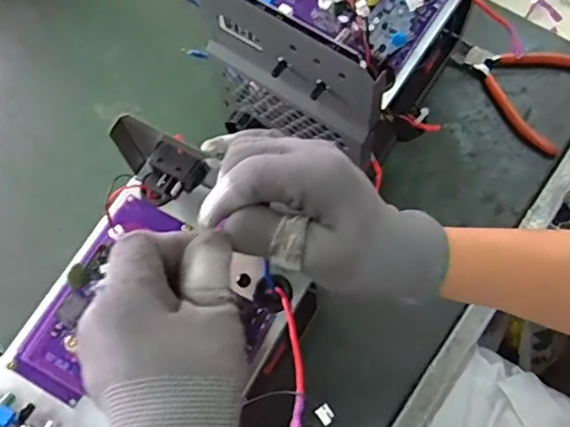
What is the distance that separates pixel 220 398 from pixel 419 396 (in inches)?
11.18

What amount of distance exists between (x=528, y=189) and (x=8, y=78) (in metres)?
0.530

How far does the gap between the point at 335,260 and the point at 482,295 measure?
11.9 cm

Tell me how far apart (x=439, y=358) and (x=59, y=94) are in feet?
1.494

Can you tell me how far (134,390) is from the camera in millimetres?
252

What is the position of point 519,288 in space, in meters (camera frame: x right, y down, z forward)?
(0.149, 0.048, 0.366)

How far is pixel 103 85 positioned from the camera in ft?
2.045

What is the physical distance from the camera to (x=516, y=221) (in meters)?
0.546

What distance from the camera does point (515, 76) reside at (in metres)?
0.585

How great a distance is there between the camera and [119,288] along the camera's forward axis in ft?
0.869

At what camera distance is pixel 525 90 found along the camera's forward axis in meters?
0.577

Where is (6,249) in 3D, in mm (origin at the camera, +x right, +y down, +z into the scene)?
(-265, 35, 580)

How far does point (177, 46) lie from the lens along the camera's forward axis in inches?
24.68

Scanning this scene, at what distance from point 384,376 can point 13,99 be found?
0.459m

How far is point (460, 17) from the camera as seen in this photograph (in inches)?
22.95

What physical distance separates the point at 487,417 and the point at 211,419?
414mm

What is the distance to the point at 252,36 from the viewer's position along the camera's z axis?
44.0 cm

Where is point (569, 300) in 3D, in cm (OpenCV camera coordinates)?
(18.3, 5.6, 37.0)
